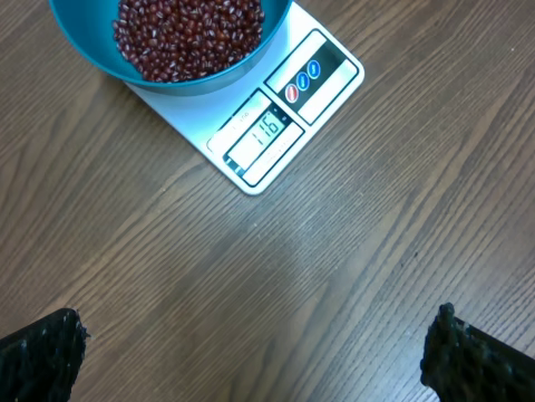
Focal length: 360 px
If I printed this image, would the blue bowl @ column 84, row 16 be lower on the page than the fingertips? no
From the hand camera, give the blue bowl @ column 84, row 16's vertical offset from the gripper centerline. up 7.8 cm
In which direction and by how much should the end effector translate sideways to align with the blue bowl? left 12.7 cm
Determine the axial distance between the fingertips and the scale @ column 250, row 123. ~23.8 cm
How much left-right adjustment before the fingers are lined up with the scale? left 0.9 cm
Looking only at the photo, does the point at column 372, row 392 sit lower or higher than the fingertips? lower
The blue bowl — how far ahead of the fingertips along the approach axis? ~22.1 cm
